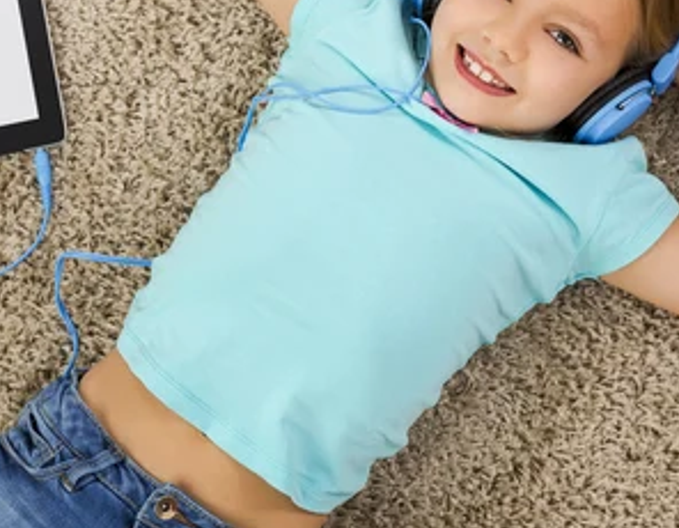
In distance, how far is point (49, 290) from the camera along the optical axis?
1.06m

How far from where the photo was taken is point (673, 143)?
996 mm

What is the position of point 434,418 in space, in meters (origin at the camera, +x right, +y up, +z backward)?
(0.09, -0.15, -1.03)

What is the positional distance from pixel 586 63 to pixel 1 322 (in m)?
0.62

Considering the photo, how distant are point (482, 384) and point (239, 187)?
320 millimetres

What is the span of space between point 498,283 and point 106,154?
420 millimetres

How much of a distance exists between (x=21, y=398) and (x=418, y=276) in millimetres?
452

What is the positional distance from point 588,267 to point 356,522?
343 mm

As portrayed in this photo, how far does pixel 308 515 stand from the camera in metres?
0.92

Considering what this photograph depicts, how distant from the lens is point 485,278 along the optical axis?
2.78 ft

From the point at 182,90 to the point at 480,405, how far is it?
42 centimetres

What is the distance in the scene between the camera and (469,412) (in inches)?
40.4

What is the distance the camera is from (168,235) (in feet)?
3.44

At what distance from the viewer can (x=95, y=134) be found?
41.1 inches

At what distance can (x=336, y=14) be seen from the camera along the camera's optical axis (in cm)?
88

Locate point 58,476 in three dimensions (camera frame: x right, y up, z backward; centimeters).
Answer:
(-23, -17, -90)

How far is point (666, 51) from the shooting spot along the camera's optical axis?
84 centimetres

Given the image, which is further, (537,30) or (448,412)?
(448,412)

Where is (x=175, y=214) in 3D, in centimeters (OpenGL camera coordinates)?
(-16, 5, -104)

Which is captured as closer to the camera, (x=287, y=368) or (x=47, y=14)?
(x=287, y=368)

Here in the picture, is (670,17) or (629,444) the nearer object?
(670,17)
